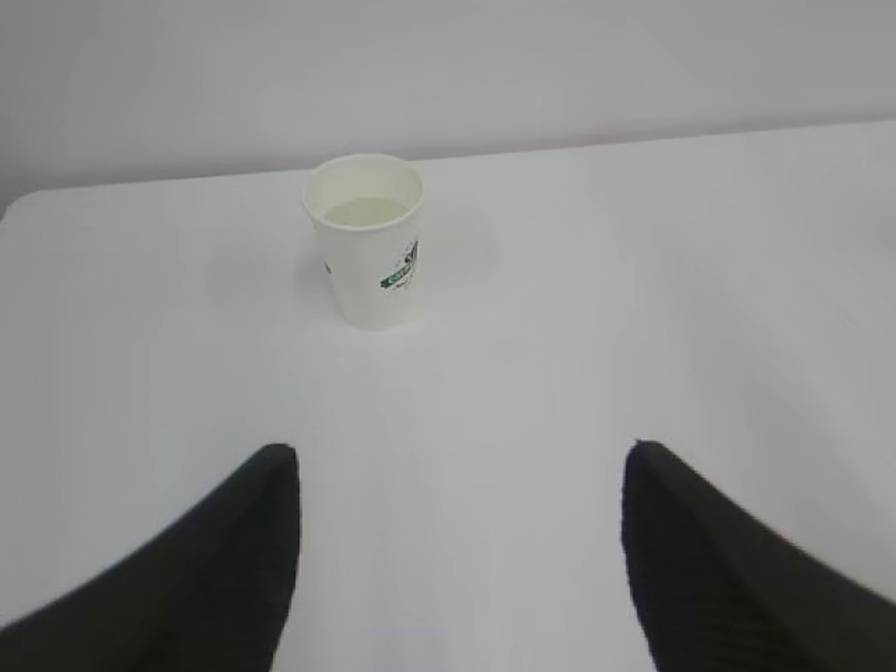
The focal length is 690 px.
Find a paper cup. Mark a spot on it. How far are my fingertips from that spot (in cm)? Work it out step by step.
Where the fingertips would meet: pixel (461, 494), depth ≈ 12.0 cm
Paper cup: pixel (361, 199), depth ≈ 51.1 cm
Forward = object depth - fingertip depth = 51.1 - 12.0 = 39.1 cm
Right of the fingertips ≈ -6.6 cm
Down from the fingertips ≈ -11.6 cm
Straight-line distance = sqrt(forward^2 + right^2 + down^2) = sqrt(39.1^2 + (-6.6)^2 + (-11.6)^2) = 41.3 cm
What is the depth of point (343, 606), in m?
0.381
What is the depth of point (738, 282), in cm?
56.0
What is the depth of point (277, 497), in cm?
10.5
